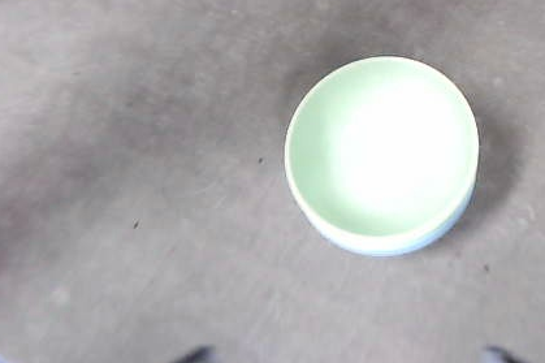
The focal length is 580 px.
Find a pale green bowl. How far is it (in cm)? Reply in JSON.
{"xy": [383, 139], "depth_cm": 48.3}
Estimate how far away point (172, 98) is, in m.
0.546
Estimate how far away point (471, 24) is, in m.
0.521
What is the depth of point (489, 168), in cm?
47.6
